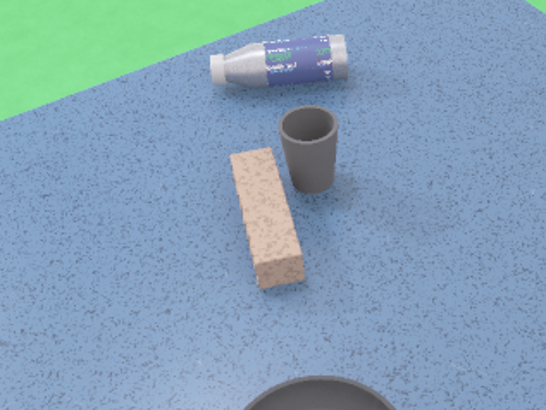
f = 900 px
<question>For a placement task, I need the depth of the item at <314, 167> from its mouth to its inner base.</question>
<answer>2.5 inches</answer>
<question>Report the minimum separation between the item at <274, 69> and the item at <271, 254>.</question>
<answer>4.5 inches</answer>
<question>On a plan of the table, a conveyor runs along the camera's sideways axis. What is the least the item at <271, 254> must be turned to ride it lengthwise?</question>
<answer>79°</answer>
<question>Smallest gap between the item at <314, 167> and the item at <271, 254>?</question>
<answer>0.4 inches</answer>
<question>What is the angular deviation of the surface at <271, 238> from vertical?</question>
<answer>90°</answer>
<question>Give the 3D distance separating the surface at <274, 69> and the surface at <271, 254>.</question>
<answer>9.6 inches</answer>
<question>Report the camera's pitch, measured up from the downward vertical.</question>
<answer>46°</answer>
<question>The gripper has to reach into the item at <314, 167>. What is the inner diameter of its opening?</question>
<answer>1.8 inches</answer>
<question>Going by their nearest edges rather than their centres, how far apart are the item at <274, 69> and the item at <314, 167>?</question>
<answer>4.2 inches</answer>
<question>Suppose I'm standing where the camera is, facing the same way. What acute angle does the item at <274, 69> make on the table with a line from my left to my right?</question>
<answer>4°</answer>
